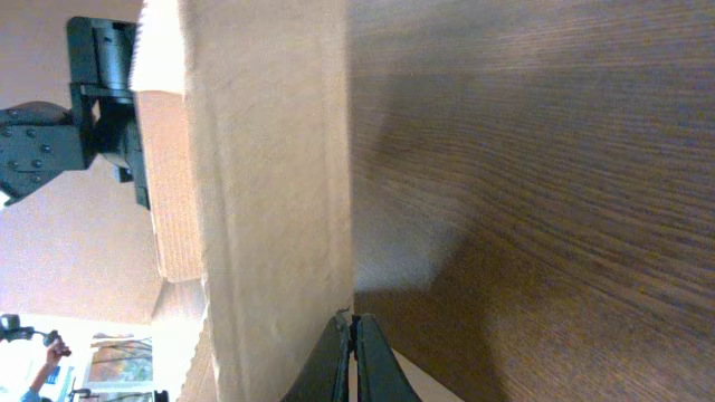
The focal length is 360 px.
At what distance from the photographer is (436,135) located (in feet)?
0.885

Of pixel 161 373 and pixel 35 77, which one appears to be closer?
pixel 161 373

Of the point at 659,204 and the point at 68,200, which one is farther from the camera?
the point at 68,200

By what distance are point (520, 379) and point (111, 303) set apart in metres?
1.021

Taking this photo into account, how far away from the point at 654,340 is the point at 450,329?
97mm

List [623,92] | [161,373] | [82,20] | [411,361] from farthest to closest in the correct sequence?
[161,373] → [82,20] → [411,361] → [623,92]

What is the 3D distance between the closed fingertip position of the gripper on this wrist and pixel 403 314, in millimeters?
159

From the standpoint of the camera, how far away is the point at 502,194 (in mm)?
211

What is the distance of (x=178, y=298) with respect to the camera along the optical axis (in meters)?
0.732

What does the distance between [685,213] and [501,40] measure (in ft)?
0.516

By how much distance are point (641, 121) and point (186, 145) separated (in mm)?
277

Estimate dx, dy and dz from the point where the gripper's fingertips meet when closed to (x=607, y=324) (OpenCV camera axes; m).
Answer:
(0.108, 0.018, 0.058)

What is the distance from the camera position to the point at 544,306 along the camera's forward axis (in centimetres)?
17.5

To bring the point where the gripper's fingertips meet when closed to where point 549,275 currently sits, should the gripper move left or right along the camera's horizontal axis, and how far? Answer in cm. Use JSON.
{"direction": "right", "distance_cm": 9.6}

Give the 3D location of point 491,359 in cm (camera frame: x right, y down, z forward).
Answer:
(7.1, 8.3, 18.8)

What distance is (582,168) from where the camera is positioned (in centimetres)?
17.9

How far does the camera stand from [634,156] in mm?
163

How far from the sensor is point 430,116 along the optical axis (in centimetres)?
28.1

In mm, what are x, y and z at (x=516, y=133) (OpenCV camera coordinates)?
(97, -40, 216)

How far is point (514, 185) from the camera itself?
0.207 m

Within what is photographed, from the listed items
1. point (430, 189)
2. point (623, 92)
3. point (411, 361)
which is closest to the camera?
point (623, 92)

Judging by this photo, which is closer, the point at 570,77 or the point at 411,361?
the point at 570,77

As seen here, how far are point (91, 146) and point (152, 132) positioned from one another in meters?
0.087

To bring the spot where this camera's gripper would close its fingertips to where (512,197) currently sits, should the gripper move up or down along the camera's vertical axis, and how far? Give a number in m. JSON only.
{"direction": "up", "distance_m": 0.036}

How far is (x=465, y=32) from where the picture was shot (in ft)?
0.907

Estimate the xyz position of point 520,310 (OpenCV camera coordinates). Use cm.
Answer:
(8.5, 5.7, 18.4)

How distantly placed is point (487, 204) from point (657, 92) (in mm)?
95
